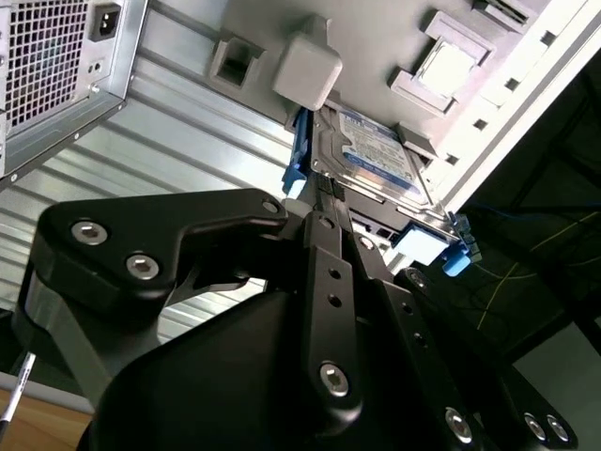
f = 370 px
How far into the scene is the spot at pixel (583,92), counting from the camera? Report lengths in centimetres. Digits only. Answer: 107.7
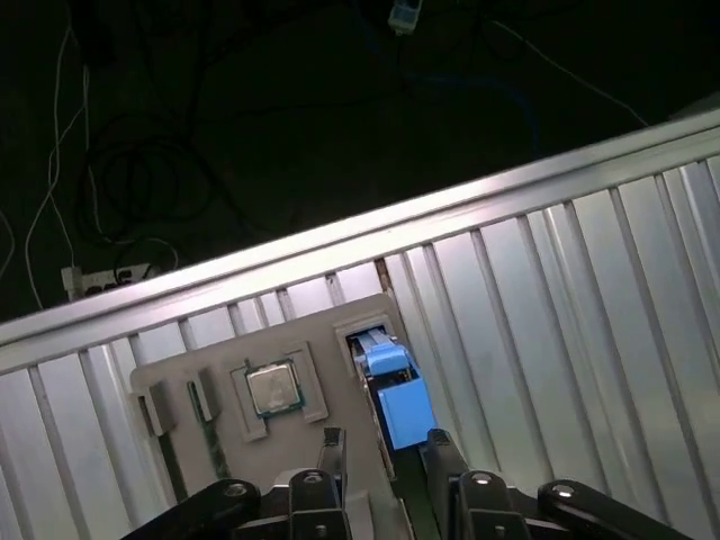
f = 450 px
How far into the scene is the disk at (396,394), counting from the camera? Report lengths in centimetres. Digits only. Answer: 18.9
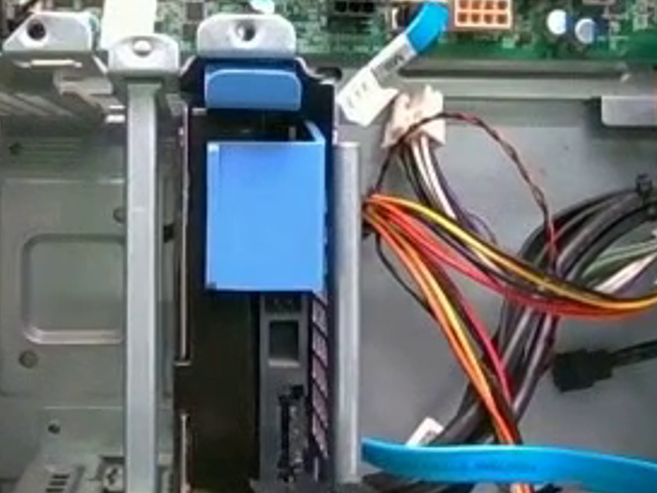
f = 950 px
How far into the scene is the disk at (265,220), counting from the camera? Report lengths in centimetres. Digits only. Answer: 16.9
